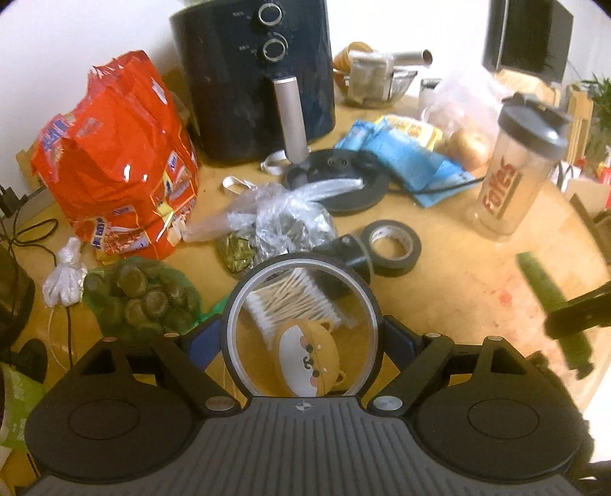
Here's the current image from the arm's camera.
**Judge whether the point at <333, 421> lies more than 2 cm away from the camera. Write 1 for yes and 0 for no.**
1

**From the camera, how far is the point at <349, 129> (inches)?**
about 20.4 in

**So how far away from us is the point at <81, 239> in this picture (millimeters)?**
about 294 mm

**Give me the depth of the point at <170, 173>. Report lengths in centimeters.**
about 28.8 cm

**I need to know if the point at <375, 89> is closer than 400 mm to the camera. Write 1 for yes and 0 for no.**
0

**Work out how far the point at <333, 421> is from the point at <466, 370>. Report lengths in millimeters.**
about 57 mm

